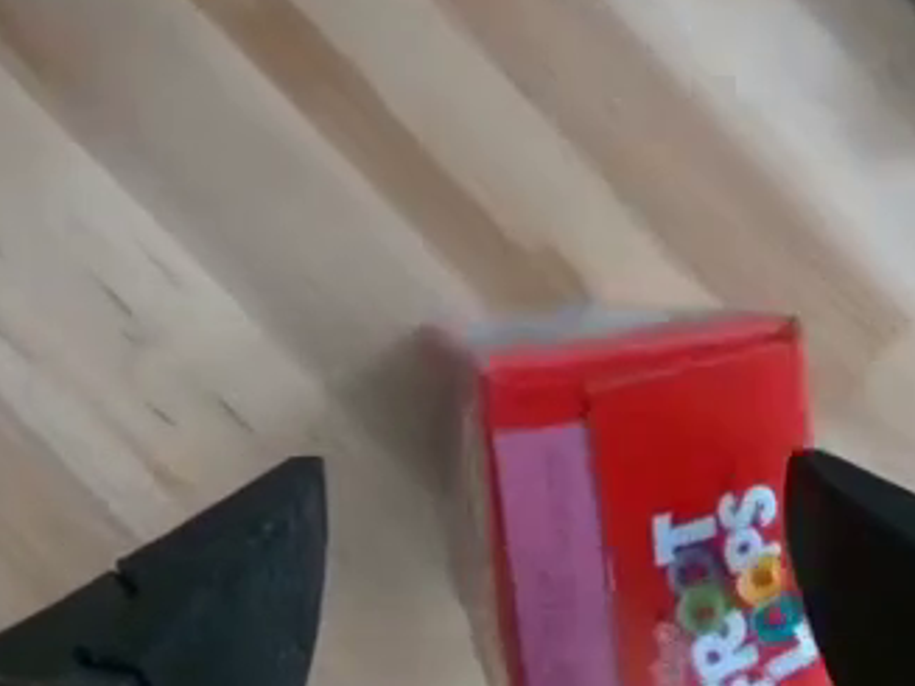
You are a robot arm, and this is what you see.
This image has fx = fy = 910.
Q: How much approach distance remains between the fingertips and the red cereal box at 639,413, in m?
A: Looking down the gripper's axis, the fingertips are behind the red cereal box at 639,413 by 0.006 metres.
